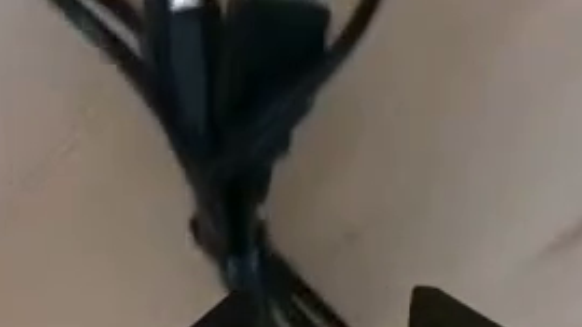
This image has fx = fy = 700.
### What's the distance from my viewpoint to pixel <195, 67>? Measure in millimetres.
119 millimetres

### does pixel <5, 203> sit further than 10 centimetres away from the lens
yes

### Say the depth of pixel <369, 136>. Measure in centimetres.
14.9 centimetres

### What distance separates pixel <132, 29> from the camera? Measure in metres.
0.131 metres

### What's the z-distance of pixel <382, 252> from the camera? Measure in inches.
6.3 inches

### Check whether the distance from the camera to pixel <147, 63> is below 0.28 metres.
yes

